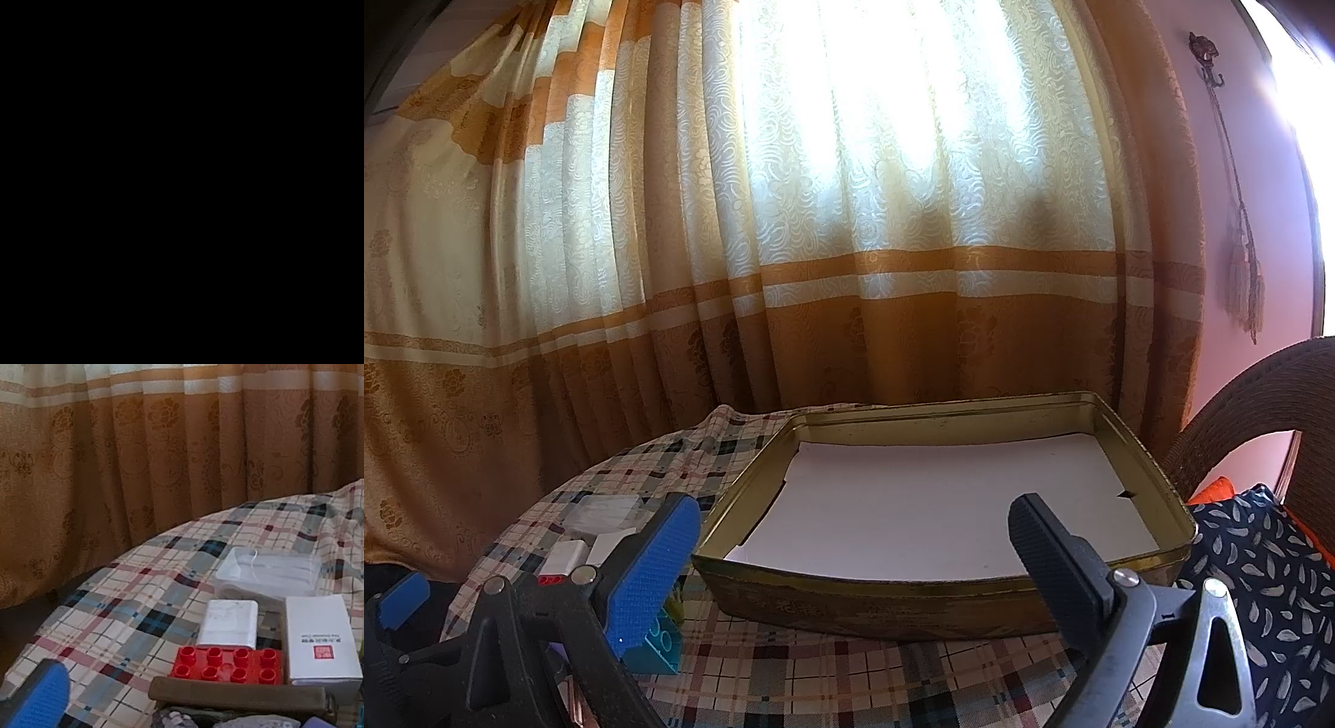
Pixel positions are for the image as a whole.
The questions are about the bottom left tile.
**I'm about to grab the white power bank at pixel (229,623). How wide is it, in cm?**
3.5 centimetres

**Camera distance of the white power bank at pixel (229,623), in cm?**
22.9 centimetres

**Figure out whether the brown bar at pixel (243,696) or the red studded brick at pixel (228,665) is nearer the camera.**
the brown bar

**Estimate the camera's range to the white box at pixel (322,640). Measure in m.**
0.202 metres

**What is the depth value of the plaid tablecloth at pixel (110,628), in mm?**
247 millimetres

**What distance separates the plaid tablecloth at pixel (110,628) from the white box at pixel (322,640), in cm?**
14.5 centimetres

